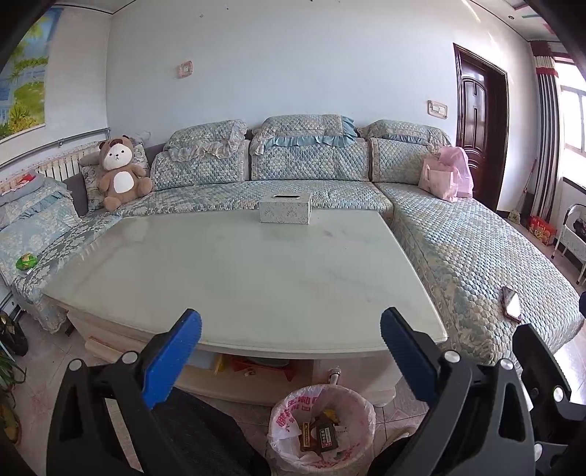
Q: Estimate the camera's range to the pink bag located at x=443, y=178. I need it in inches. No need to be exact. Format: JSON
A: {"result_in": 48}
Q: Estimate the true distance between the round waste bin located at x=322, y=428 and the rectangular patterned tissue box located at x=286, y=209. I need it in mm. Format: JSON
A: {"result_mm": 751}
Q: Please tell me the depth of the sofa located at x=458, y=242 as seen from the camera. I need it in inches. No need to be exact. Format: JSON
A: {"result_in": 31}
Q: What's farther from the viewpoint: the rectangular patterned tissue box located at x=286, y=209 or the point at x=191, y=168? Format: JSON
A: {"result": "point at x=191, y=168"}
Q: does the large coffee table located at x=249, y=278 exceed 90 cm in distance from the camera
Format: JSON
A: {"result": false}
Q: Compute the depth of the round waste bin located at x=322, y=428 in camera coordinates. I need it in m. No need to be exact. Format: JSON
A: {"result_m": 0.49}
